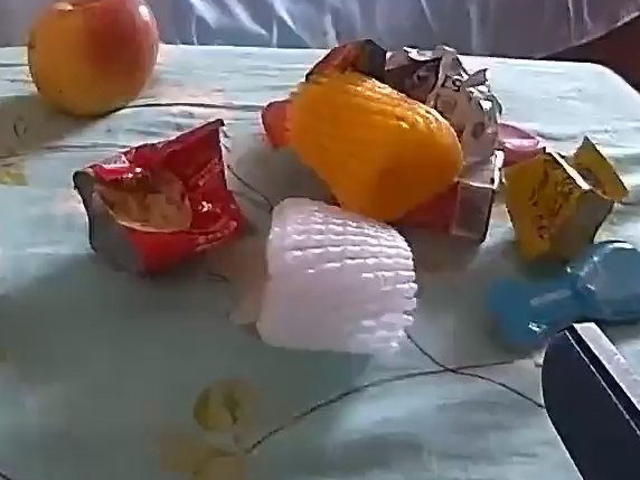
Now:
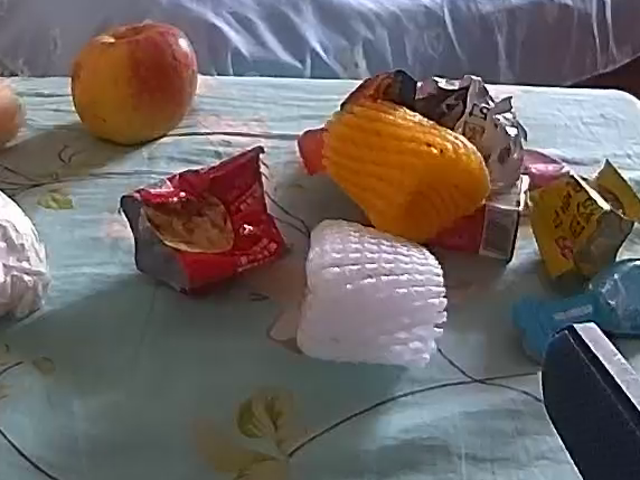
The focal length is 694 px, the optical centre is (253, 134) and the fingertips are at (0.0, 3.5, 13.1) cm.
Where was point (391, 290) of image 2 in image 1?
[356, 274]
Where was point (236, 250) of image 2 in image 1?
[194, 229]
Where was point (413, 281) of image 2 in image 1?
[380, 264]
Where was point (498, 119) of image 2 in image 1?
[472, 92]
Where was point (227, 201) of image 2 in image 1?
[185, 177]
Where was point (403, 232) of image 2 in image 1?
[370, 210]
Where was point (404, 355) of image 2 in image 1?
[371, 343]
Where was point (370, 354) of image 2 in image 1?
[335, 342]
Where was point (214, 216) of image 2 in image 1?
[170, 193]
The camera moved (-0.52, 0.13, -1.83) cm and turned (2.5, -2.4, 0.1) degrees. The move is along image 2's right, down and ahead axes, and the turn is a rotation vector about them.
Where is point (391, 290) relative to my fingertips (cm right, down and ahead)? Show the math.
Match in image 1: (356, 274)
Lens distortion: too large to triangulate
Depth by eye ≈ 25.7 cm
Right of the camera ≈ 5.3 cm
Down from the camera ≈ 6.0 cm
Offset = (right, down, depth) - fingertips = (5.3, 6.0, 25.7) - (0.0, 3.5, 13.1) = (5.3, 2.5, 12.6) cm
Would closing now pinch that exact spot? no
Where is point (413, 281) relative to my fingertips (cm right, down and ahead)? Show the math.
Match in image 1: (380, 264)
Lens distortion: too large to triangulate
Depth by eye ≈ 26.0 cm
Right of the camera ≈ 6.2 cm
Down from the camera ≈ 5.7 cm
Offset = (right, down, depth) - fingertips = (6.2, 5.7, 26.0) - (0.0, 3.5, 13.1) = (6.2, 2.2, 12.9) cm
Would closing now pinch that exact spot? no
